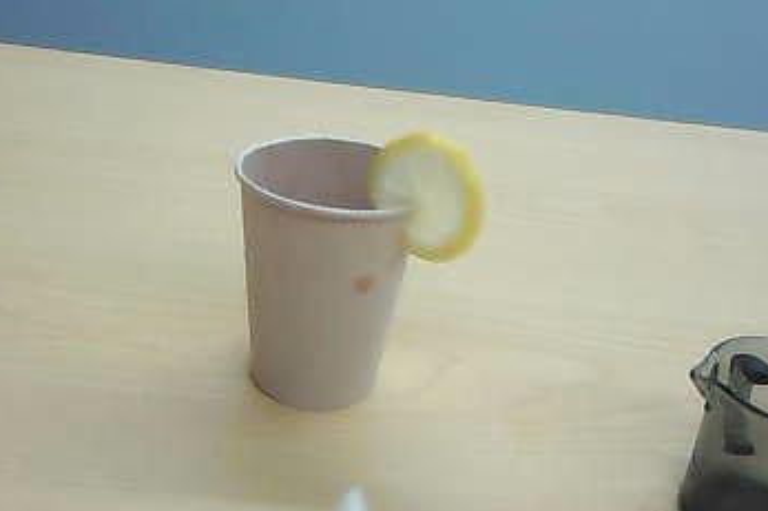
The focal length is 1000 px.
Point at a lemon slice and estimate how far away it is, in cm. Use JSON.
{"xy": [432, 195], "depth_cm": 36.1}
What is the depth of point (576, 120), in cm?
77.0
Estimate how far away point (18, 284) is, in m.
0.463
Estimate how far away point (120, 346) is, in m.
0.428
